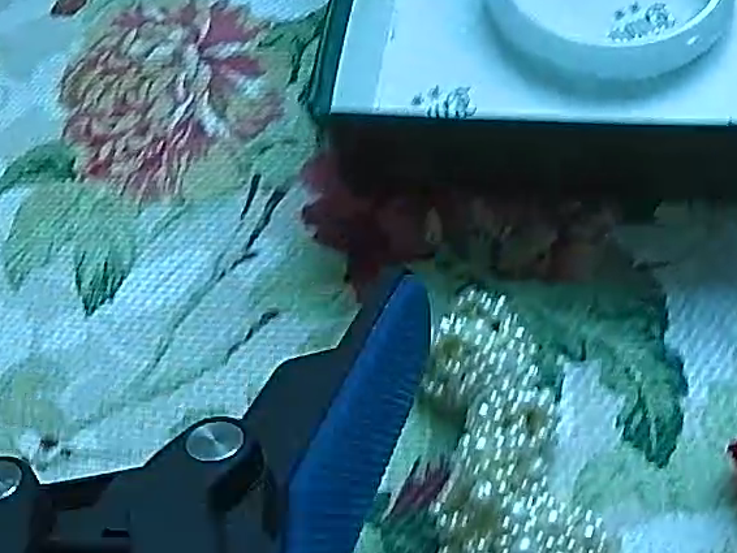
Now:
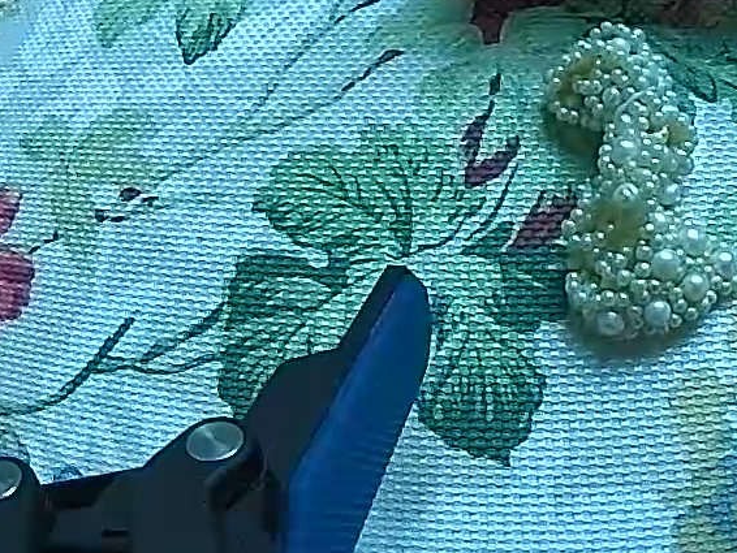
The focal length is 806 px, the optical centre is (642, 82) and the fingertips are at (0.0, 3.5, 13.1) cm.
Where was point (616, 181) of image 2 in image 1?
[474, 477]
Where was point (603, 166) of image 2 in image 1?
[465, 456]
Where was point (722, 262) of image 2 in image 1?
[585, 536]
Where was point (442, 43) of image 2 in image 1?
[318, 304]
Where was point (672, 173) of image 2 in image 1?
[534, 454]
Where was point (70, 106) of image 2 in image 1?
out of view
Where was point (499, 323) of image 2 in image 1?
out of view
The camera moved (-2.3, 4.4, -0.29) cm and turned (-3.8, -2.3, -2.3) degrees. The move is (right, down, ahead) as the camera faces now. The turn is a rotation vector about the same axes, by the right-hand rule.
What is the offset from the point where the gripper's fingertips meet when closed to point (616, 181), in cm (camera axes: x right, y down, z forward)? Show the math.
In image 1: (474, 477)
Lens distortion: too large to triangulate
Depth by eye: about 13.8 cm
Right of the camera = (x - centre x) * depth / focal length = (616 - 642) * 13.8 / 806 = -0.4 cm
Down from the camera = (y - centre y) * depth / focal length = (181 - 82) * 13.8 / 806 = 1.7 cm
From the fingertips = (right, down, depth) - fingertips = (-0.4, 1.7, 13.8) - (0.0, 3.5, 13.1) = (-0.4, -1.8, 0.7) cm
If I closed now, would that point be between the fingertips? maybe
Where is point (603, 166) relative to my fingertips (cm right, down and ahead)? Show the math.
In image 1: (465, 456)
Lens distortion: too large to triangulate
Depth by eye: about 14.1 cm
Right of the camera = (x - centre x) * depth / focal length = (603 - 642) * 14.1 / 806 = -0.7 cm
Down from the camera = (y - centre y) * depth / focal length = (166 - 82) * 14.1 / 806 = 1.5 cm
From the fingertips = (right, down, depth) - fingertips = (-0.7, 1.5, 14.1) - (0.0, 3.5, 13.1) = (-0.7, -2.0, 1.0) cm
If I closed now, would that point be between the fingertips? no
